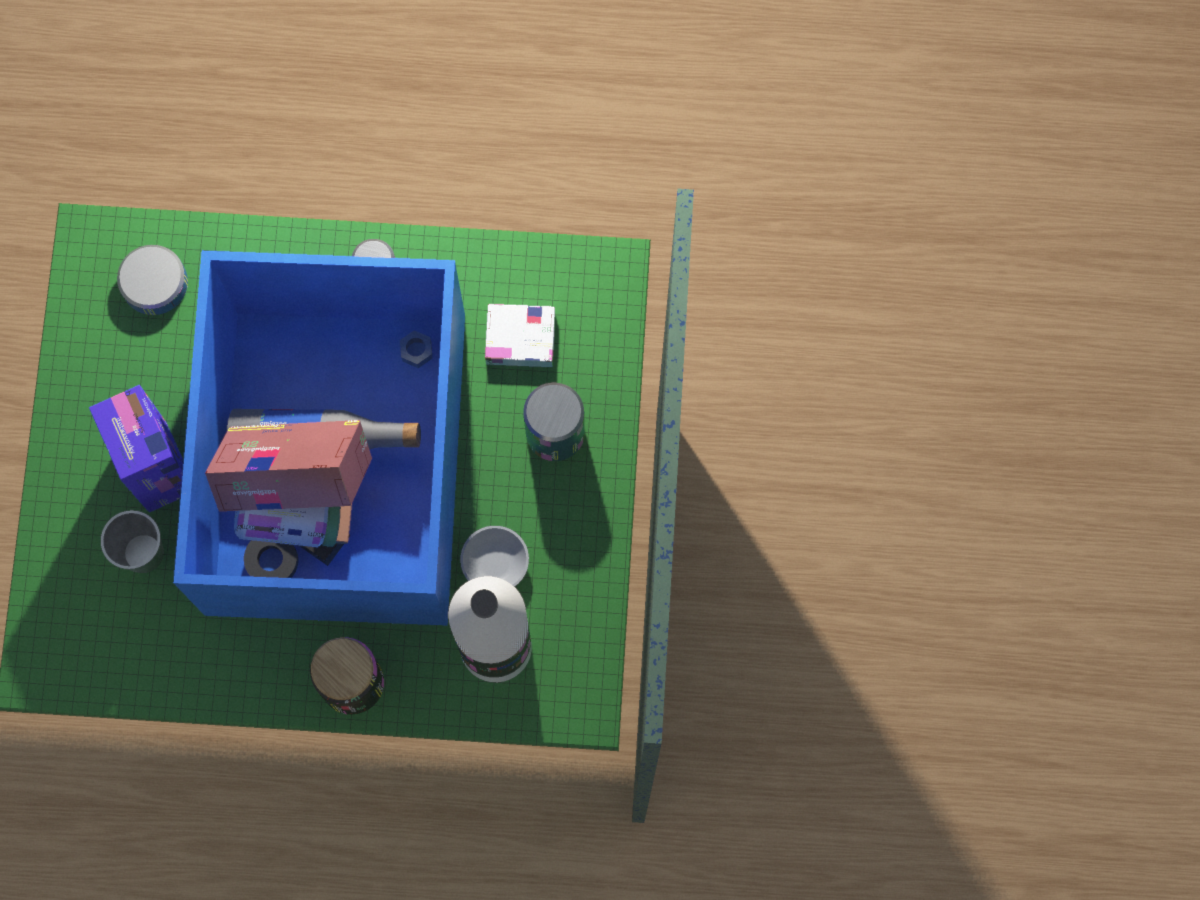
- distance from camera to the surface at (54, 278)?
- 3.02 m
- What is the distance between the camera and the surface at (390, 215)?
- 4.01 m
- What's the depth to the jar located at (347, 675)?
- 2.77 m
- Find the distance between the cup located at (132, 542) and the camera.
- 2.93 m
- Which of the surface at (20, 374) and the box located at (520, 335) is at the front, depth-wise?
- The box located at (520, 335)
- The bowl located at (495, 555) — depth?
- 2.93 m
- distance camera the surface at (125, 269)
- 2.98 m
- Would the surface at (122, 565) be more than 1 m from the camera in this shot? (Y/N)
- Y
